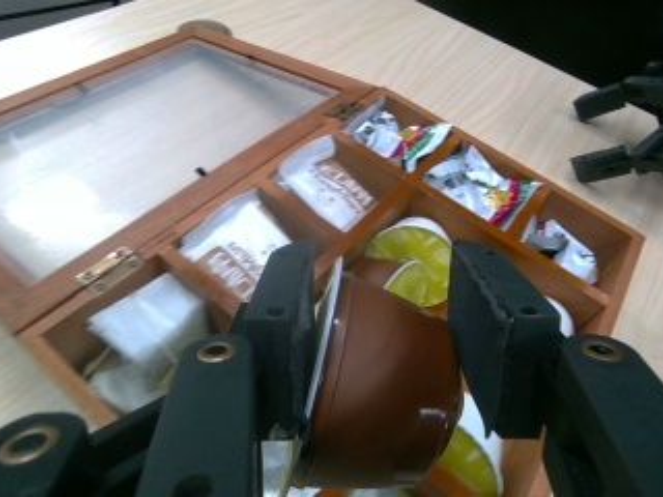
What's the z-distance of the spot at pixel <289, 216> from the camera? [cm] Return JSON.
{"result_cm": 23.6}
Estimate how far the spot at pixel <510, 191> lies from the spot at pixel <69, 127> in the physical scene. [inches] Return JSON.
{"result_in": 11.8}
